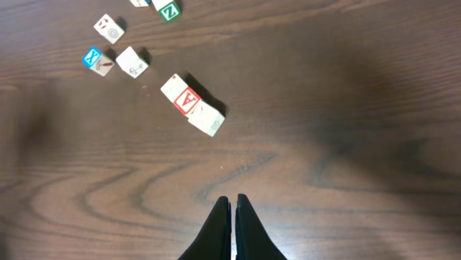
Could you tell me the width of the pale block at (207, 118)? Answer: 4.0 centimeters
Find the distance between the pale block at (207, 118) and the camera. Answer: 28.8 centimeters
